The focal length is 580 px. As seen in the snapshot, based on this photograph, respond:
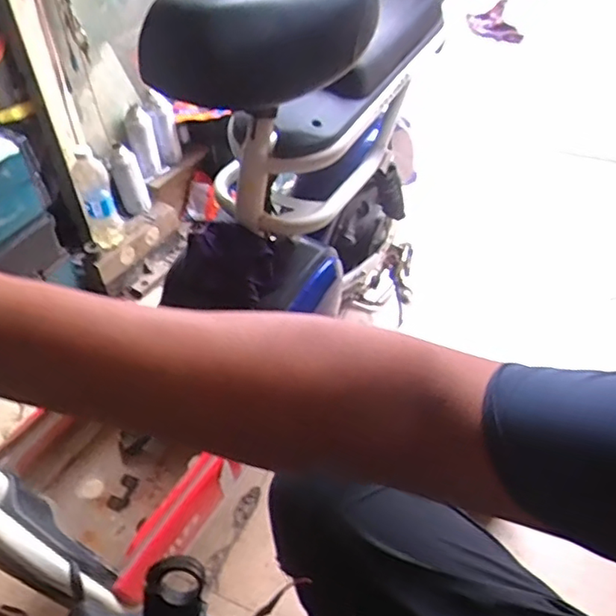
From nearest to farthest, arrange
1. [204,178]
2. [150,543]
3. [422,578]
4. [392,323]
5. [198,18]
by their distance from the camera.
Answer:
[422,578]
[198,18]
[150,543]
[392,323]
[204,178]

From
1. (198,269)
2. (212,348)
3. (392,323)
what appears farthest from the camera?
(392,323)

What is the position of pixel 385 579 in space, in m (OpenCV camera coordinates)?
(0.067, 0.233, 0.500)

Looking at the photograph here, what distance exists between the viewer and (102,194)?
1215 millimetres

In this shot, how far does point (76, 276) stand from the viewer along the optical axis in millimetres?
1270

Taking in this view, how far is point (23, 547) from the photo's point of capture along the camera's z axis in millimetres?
524

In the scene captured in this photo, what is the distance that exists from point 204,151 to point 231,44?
0.94m

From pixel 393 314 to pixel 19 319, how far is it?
3.734 feet

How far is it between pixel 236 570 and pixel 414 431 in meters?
0.72

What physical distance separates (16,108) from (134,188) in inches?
12.14

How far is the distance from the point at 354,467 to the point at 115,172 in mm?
1124

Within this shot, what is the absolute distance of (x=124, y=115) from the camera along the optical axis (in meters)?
1.27

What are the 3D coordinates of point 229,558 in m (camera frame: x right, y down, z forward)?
(-0.126, 0.403, 0.937)

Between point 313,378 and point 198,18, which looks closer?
point 313,378

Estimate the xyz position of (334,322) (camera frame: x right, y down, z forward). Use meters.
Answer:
(0.015, 0.008, 0.331)

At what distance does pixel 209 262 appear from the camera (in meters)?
0.78

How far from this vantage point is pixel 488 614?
18.94 inches

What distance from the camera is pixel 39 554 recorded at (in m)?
0.53

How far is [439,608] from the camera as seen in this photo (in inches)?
19.07

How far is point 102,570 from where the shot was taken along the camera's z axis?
2.052ft

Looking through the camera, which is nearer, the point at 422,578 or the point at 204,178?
the point at 422,578

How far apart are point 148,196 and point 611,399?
4.026 feet
